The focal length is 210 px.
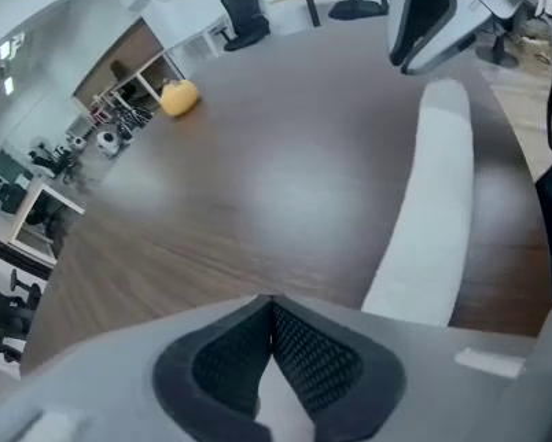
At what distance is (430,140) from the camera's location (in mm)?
181

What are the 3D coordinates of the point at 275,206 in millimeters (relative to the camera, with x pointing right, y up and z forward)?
(-1, 15, 218)

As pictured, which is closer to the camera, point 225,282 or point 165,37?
point 225,282

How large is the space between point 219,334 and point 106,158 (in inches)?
162.67

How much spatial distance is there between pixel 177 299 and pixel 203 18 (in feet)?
11.390

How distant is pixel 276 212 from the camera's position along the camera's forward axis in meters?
0.213

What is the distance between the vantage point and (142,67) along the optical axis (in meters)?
2.438

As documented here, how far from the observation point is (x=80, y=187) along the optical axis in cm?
278.0

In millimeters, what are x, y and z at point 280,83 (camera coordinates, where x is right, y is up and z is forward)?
(11, 262, 343)

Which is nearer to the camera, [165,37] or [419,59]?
[419,59]

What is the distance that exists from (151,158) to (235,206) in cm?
29.3

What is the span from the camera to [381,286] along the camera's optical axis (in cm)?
14.8

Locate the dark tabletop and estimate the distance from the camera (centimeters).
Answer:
(276, 164), 24.5 centimeters

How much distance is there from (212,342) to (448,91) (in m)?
0.353

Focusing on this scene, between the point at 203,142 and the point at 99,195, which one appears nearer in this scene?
the point at 203,142

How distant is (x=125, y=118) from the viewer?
2326mm

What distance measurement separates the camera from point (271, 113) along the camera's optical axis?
303 mm

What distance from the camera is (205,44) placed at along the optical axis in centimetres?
226.7
